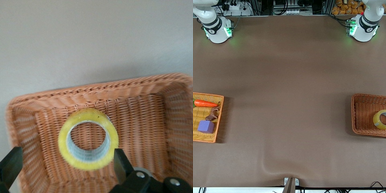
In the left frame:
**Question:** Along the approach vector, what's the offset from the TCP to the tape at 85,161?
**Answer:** Estimated 12.7 centimetres.

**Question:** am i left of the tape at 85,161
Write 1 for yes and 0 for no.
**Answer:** 1

